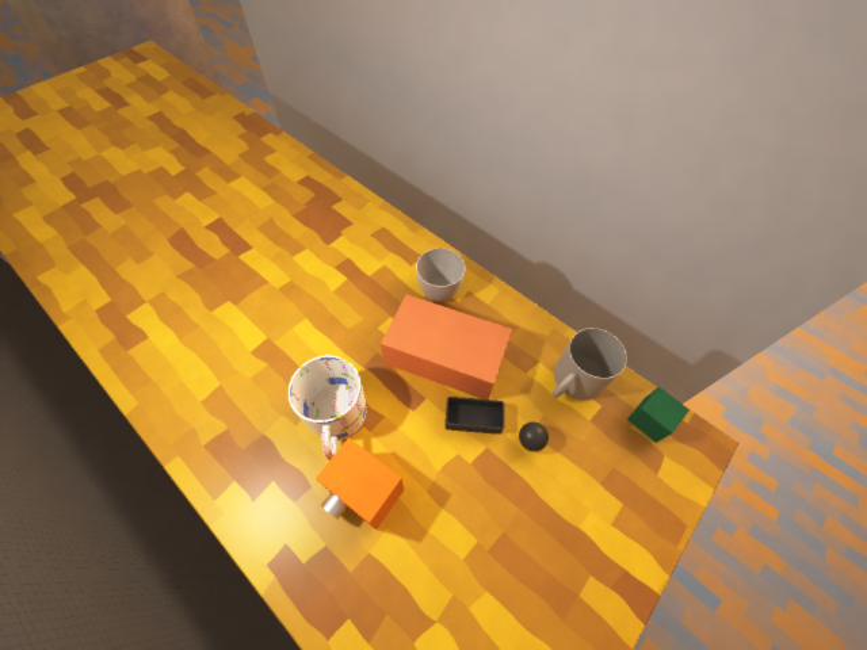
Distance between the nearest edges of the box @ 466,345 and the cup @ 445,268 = 3.3 cm
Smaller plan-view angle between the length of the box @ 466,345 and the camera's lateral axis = 21 deg
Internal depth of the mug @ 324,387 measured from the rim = 9.1 cm
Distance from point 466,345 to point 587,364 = 21.9 cm
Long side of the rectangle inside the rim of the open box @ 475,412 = 8.2 cm
